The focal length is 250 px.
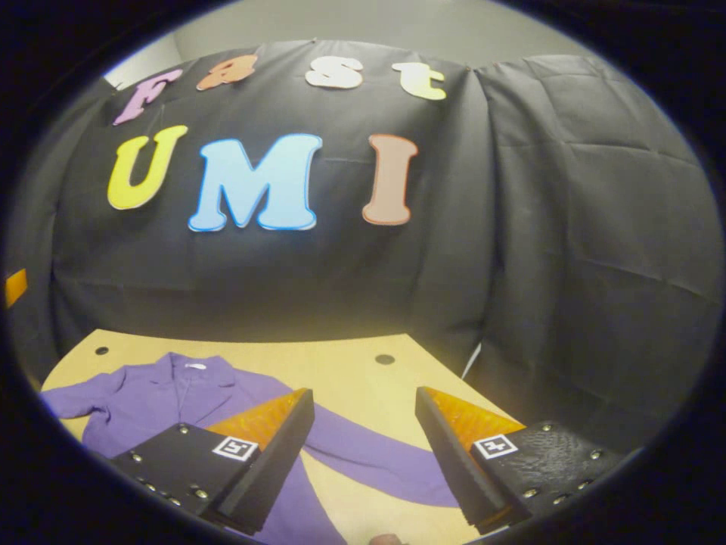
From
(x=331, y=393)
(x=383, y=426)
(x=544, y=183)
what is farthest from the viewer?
(x=544, y=183)

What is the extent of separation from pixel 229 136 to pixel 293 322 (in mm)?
649

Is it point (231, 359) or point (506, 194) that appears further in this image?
point (506, 194)

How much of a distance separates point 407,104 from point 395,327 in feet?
2.829

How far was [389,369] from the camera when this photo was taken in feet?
1.849

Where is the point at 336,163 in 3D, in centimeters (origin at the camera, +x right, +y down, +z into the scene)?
(-7.2, -33.8, 60.5)

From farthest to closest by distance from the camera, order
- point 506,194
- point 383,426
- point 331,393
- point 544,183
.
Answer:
point 506,194, point 544,183, point 331,393, point 383,426

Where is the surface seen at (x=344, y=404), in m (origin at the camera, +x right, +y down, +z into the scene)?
(-0.038, 0.300, 0.422)

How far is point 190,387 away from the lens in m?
0.371

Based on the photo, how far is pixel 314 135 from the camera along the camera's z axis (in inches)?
22.58

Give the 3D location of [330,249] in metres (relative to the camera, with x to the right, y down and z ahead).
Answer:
(-0.086, -0.071, 0.647)

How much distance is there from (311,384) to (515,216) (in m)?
0.759

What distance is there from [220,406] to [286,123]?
0.796m

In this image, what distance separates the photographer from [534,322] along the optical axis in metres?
0.561

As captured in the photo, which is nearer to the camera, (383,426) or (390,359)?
(383,426)

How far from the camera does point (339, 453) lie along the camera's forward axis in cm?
28.5

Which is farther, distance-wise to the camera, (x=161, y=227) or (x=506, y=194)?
(x=506, y=194)

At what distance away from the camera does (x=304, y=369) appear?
1.743 ft

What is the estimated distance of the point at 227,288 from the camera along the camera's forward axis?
0.588 metres

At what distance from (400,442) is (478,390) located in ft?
1.867

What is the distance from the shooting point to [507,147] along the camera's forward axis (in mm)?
599

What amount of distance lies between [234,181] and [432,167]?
58.8 centimetres

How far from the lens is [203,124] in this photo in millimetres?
484
